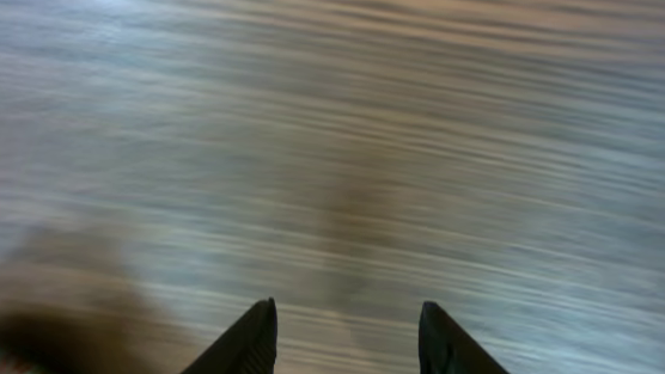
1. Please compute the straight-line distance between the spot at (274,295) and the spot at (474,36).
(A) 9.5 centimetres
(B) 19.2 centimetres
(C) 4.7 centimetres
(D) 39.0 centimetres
(A) 9.5 centimetres
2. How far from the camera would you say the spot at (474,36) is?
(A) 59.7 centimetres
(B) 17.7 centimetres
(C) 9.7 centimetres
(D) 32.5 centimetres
(C) 9.7 centimetres
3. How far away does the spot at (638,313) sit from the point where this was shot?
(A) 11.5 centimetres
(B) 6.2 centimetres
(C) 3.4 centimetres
(A) 11.5 centimetres
